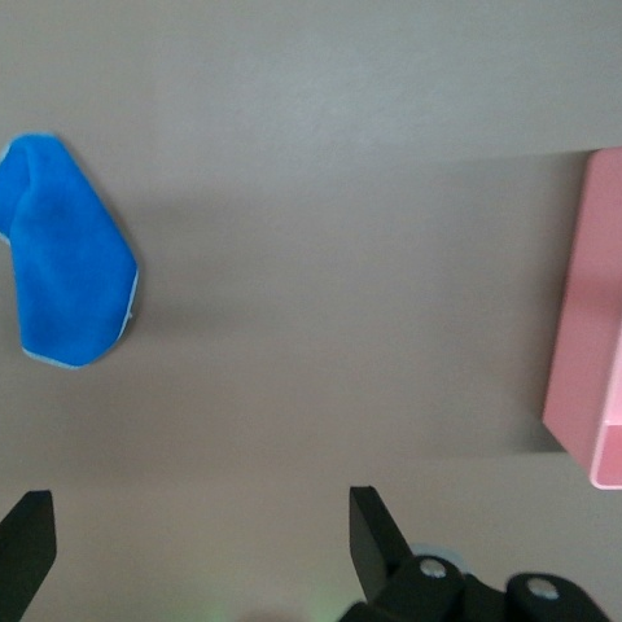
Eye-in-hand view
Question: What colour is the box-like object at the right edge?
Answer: Pink

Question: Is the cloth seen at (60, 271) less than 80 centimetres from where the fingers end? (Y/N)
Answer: Y

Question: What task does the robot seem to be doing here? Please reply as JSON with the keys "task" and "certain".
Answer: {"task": "possibly picking up the blue cloth and putting it in the pink container", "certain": false}

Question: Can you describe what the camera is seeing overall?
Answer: The camera looks at a plain greyish surface with a folded blue cloth on the left and a pink box-like container partly in view on the right. Two black gripper fingers show along the bottom edge, one of them with visible screws.

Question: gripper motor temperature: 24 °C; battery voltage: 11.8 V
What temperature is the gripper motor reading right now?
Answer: 24 °C

